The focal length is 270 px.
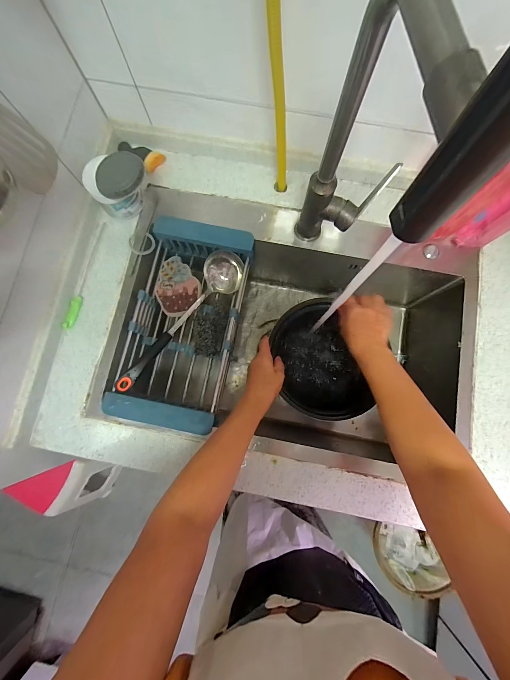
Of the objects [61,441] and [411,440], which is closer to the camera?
[411,440]

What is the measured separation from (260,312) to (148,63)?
0.478 meters

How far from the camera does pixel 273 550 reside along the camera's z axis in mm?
556

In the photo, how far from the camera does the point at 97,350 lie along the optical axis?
47.7cm

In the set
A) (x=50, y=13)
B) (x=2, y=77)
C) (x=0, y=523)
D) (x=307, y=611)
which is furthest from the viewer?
(x=0, y=523)

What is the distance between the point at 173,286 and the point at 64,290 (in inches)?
7.30

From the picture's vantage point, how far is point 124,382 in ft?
1.556

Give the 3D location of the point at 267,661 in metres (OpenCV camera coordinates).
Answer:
(0.010, 0.262, 0.221)

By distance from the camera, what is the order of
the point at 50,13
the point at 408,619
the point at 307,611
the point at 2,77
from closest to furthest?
the point at 307,611 → the point at 2,77 → the point at 50,13 → the point at 408,619

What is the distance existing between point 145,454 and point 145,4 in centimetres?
63.7

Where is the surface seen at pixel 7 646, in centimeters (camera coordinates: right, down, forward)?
(-84.1, 104.0, 91.9)

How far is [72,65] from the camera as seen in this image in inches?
16.61

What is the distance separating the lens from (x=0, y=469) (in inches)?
16.24

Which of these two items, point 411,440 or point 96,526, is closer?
point 411,440

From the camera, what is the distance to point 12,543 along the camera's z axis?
44.06 inches

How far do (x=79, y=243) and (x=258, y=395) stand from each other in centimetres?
42.2

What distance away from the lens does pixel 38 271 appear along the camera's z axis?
42.9cm

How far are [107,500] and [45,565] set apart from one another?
301mm

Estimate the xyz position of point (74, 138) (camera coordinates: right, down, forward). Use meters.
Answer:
(-0.301, -0.335, 0.450)

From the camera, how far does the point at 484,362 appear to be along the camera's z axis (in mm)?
472

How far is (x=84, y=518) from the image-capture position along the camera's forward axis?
3.785 ft

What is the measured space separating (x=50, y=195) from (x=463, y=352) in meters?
0.743

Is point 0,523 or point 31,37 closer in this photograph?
point 31,37
